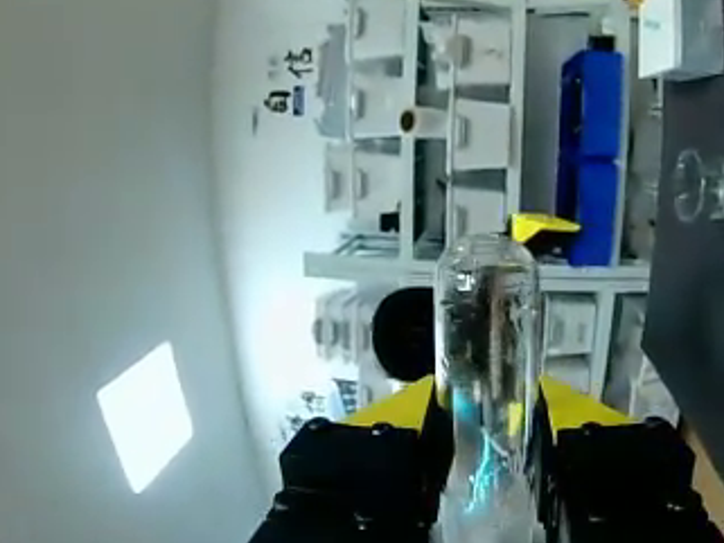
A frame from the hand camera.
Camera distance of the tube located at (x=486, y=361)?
It's about 9.8 centimetres away.

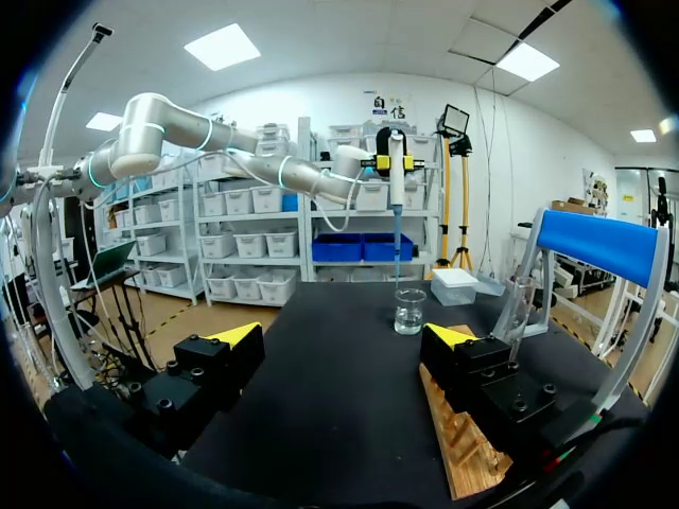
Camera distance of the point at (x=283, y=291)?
It's about 195.8 centimetres away.

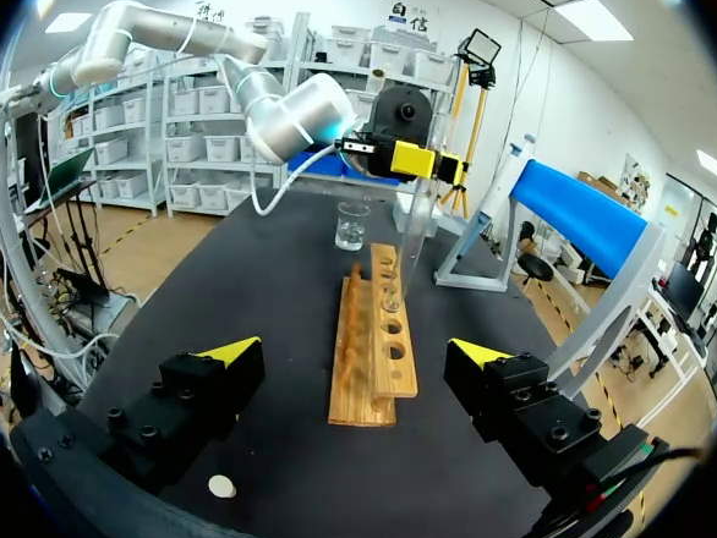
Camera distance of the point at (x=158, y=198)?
It's about 195.5 centimetres away.

